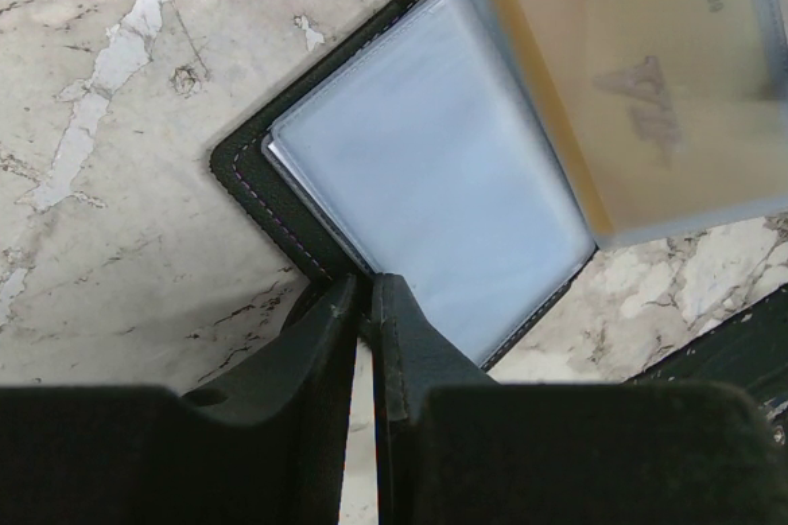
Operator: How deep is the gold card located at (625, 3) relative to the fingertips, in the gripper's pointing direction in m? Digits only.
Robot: 0.050
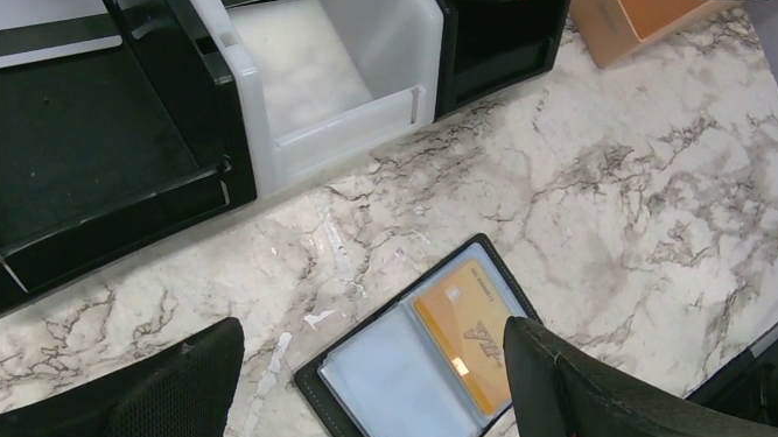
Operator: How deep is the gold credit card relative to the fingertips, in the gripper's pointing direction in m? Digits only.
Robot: 0.099
